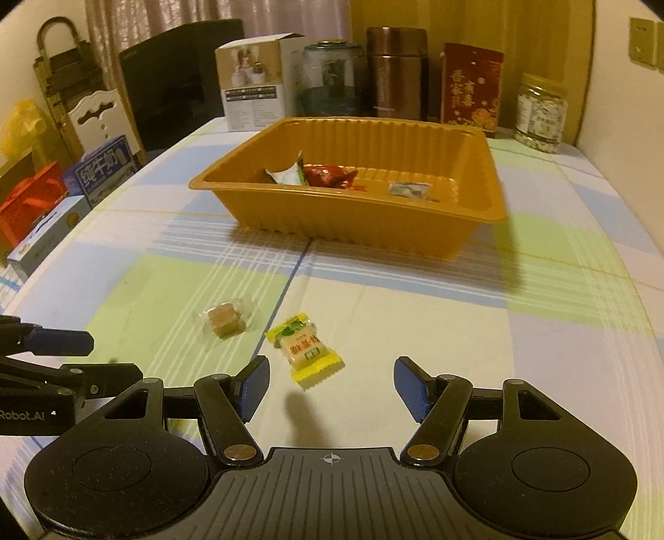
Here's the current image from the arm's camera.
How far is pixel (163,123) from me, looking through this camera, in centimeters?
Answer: Looks like 78.4 cm.
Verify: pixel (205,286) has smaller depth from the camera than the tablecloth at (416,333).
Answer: no
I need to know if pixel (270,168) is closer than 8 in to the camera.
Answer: no
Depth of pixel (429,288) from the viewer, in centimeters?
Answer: 23.4 cm or so.
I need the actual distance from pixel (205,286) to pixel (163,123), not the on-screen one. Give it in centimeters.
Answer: Around 81.7 cm.
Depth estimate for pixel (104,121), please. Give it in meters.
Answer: It's roughly 1.019 m from the lens.
